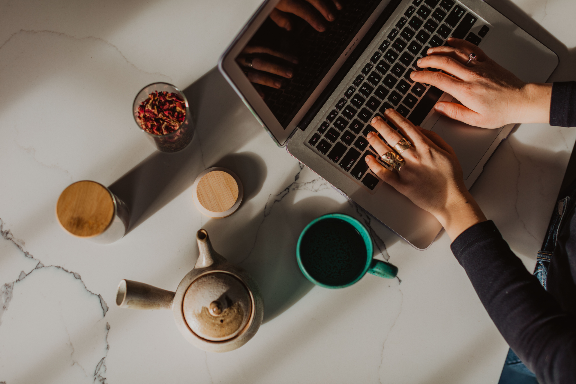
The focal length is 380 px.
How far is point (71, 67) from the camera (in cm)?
56.5
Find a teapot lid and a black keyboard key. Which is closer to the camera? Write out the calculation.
Teapot lid: at (217, 306), depth ≈ 40.4 cm
Black keyboard key: at (425, 106), depth ≈ 55.7 cm
Comparison: 40.4 < 55.7
Answer: teapot lid
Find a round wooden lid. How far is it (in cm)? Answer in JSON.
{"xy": [85, 209], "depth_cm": 46.7}
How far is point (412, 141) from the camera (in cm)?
52.9
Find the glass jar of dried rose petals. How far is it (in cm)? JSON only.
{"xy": [164, 116], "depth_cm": 50.7}
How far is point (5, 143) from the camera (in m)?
0.553
